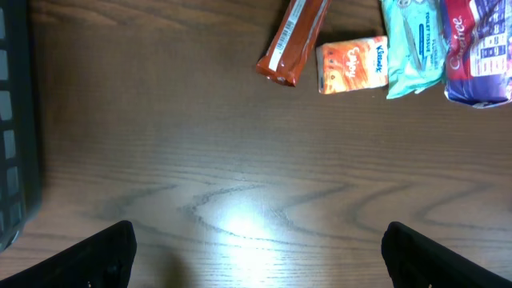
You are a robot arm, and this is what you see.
The scene depth at the teal pack at pixel (417, 54) is 27.1 cm.
The red-orange snack bar at pixel (282, 63) lies ahead of the gripper tips, along the gripper axis, by 22.2 cm.
Measured against the claw, the teal pack at pixel (417, 54) lies right.
The planar move that aligns the end effector with the red-orange snack bar at pixel (282, 63) is 2.6 cm right and 2.7 cm up.
